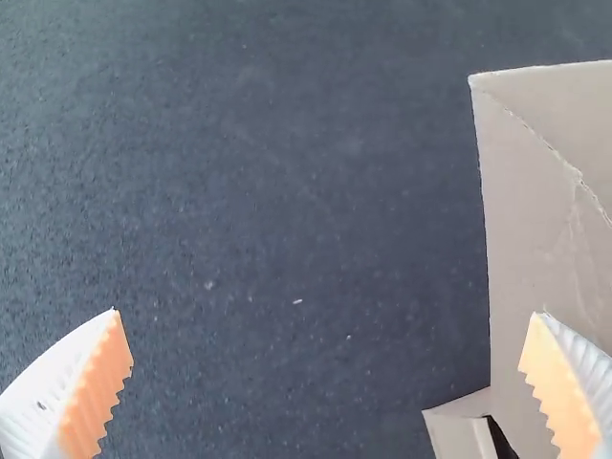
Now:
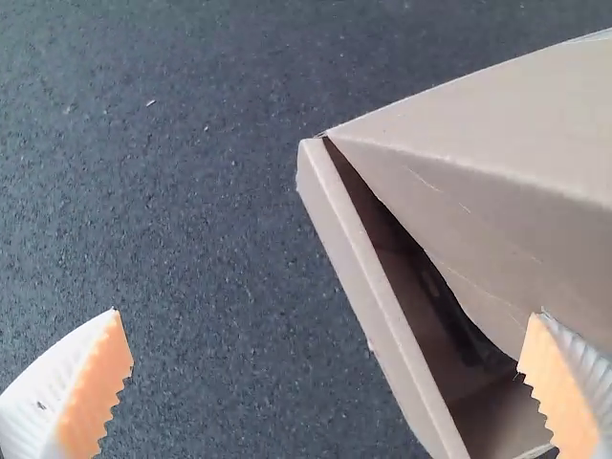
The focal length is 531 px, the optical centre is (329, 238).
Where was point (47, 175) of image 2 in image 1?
[184, 344]
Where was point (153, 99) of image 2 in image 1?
[300, 299]
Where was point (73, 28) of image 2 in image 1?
[216, 194]
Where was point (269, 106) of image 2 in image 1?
[405, 326]
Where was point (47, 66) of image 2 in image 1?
[186, 229]
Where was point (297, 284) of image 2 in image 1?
out of view
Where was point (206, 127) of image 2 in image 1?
[348, 336]
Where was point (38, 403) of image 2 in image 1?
on the gripper
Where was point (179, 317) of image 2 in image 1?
out of view
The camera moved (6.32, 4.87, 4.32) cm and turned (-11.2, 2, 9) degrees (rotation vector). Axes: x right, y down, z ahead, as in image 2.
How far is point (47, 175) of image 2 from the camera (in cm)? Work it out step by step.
Same point in image 1: (184, 344)
Lens distortion: too large to triangulate
Estimated depth ≈ 23.4 cm
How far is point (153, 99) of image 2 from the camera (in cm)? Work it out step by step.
Same point in image 1: (300, 299)
Lens distortion: too large to triangulate
Estimated depth ≈ 24.2 cm
